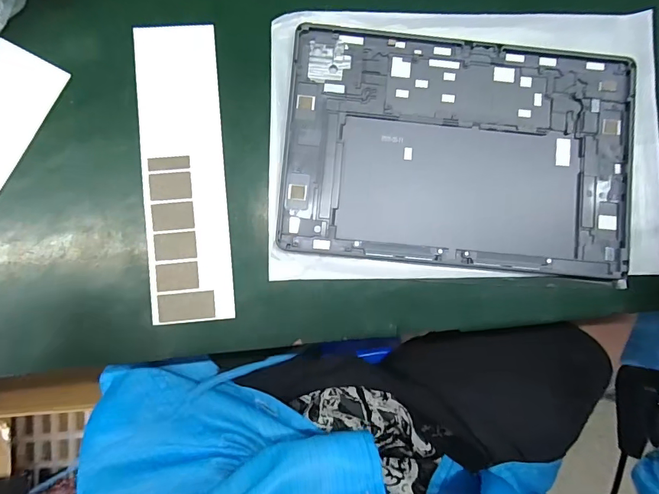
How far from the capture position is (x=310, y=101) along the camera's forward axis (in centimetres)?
30.3

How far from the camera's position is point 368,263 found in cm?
30.0

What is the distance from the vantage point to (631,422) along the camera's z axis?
33.8 centimetres

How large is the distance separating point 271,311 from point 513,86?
249 mm

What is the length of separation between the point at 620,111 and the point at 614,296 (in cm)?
14.0

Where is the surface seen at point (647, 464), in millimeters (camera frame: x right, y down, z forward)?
(254, 174, 328)

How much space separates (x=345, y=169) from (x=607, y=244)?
0.661ft

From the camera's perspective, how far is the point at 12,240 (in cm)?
29.3

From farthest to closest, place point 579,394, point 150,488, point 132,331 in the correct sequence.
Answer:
point 579,394 > point 150,488 > point 132,331

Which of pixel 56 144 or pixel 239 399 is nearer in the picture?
pixel 56 144

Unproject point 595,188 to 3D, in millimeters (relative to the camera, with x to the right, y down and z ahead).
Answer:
(199, -44, 307)

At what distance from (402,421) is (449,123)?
0.864 feet

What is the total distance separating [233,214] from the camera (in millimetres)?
297

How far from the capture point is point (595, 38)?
1.026ft

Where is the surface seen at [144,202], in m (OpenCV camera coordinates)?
(-0.133, -0.032, 0.295)

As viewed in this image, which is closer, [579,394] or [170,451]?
[170,451]

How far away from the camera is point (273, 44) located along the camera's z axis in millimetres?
302

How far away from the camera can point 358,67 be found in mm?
305

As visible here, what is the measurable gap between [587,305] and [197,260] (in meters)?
0.29

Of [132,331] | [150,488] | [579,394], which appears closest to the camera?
[132,331]

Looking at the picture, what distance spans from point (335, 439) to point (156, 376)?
18.2 centimetres

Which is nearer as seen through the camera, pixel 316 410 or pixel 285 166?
pixel 285 166

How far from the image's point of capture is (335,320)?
11.84 inches
